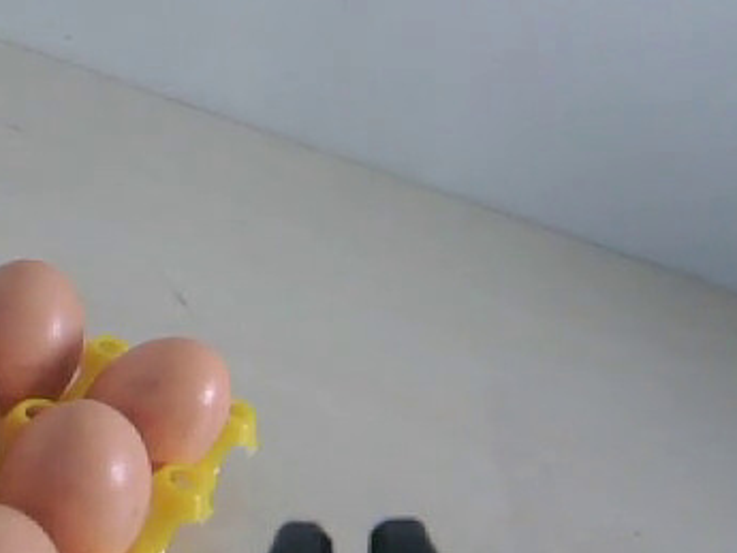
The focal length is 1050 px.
Tell me the distance from the viewpoint to the spot at pixel [95, 188]. Measure in centimeters. Format: JSON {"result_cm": 55.3}
Estimate the distance between the camera and the spot at pixel [58, 428]. Measure in centimeters. Format: JSON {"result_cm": 29.8}
How far away does the spot at pixel [524, 80] sit from the point where this was shot, in centimeters? Format: JSON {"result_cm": 65.1}
Guess how far the spot at pixel [550, 332] is from the lens. Measure in centimeters. Format: JSON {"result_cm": 58.8}
